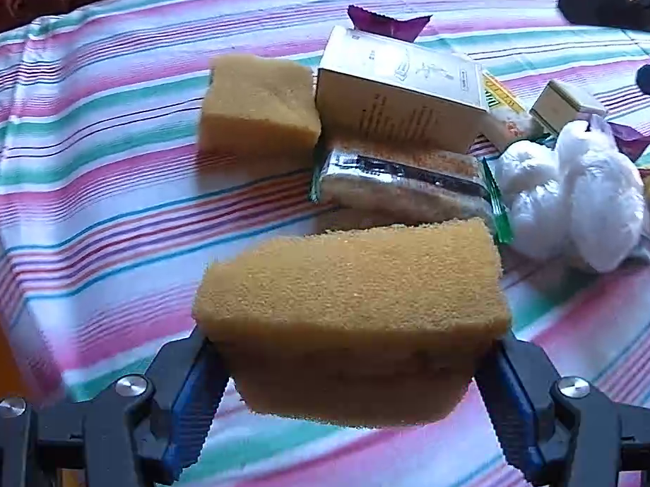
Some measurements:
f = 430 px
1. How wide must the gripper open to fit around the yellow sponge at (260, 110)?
6.1 centimeters
